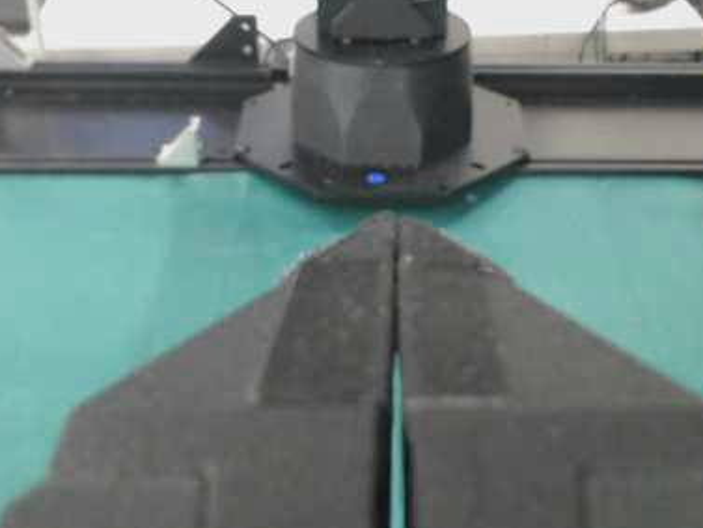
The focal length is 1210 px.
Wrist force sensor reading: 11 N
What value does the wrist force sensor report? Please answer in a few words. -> 11 N
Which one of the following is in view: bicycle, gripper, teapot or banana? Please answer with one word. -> Gripper
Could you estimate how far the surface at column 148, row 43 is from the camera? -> 42.1 inches
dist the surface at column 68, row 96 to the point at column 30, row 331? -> 12.6 inches
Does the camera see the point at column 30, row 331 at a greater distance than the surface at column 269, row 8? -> no
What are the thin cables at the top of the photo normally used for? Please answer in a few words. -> Carrying power or data
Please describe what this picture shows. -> The picture shows two dark gripper fingers above a teal surface, with a black cylindrical base mounted on a dark plate in the background.
